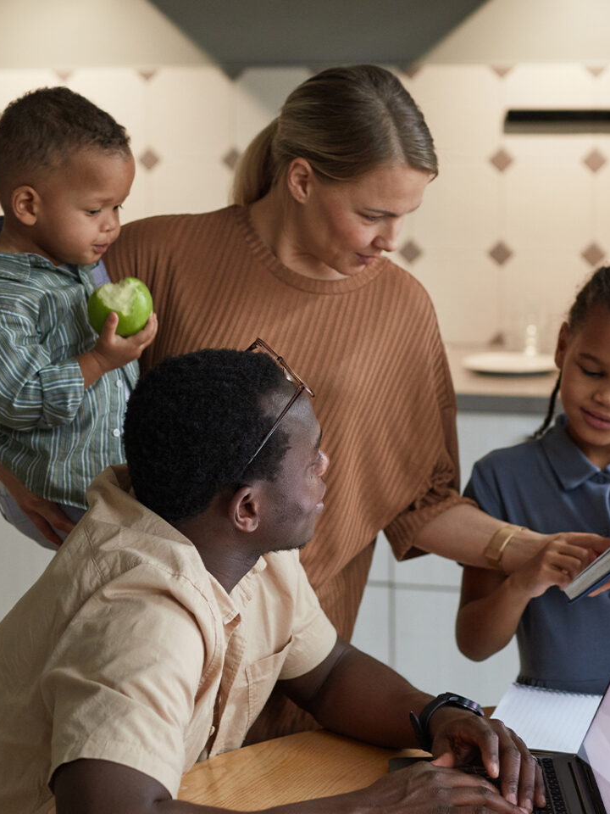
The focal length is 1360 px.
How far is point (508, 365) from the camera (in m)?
2.803
